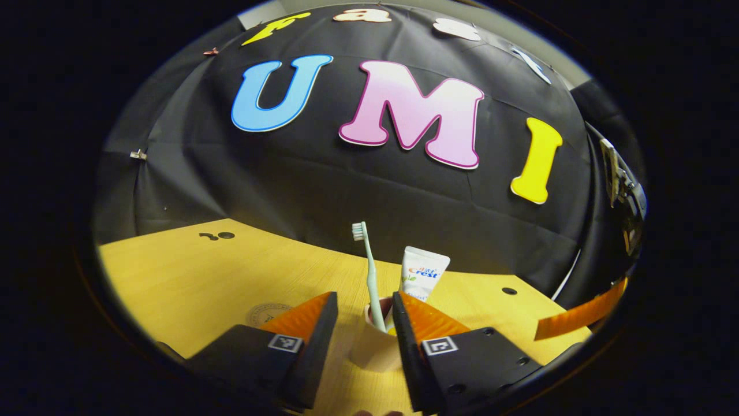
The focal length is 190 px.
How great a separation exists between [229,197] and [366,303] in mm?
604

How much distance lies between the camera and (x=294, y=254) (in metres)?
0.458

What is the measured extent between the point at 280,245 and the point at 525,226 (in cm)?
75.2

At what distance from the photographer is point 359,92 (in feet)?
1.213

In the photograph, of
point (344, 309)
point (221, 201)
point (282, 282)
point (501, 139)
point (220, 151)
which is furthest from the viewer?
point (221, 201)

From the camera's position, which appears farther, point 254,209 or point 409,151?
point 254,209

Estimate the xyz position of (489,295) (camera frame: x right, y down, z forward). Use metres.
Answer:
(0.298, 0.234, 0.341)

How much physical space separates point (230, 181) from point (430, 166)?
25.08 inches

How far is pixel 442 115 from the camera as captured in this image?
37.2 centimetres

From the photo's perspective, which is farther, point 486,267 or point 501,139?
point 486,267

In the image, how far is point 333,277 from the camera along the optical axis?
0.381m

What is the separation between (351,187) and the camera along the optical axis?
18.10 inches

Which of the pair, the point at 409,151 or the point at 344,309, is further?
the point at 409,151

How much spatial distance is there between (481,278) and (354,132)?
574 millimetres

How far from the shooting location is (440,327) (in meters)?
0.084

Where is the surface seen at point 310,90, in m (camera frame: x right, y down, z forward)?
(-0.155, -0.364, 0.370)

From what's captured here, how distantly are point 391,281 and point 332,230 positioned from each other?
231 millimetres

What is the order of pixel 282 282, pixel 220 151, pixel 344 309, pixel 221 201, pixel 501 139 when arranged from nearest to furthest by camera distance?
pixel 344 309 < pixel 282 282 < pixel 501 139 < pixel 220 151 < pixel 221 201

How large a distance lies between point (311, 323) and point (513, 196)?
1.836ft

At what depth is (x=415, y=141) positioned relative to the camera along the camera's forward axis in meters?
0.399

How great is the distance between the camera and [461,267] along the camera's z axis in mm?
478

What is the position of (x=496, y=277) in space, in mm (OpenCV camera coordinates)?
(403, 236, 448)

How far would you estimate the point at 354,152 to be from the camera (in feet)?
1.393
